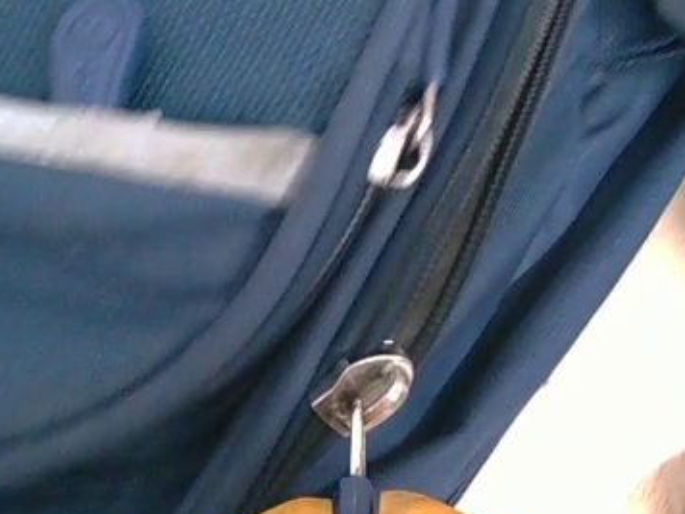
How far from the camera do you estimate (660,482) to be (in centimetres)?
20.9

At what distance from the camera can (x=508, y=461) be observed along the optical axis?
20.5 centimetres

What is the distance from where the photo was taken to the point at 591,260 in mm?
159

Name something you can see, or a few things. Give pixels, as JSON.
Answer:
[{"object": "zipper slider", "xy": [372, 385]}]

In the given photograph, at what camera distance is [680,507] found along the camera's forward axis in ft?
0.686

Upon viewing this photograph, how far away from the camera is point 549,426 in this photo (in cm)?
20.8

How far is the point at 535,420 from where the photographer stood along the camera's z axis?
0.683 feet
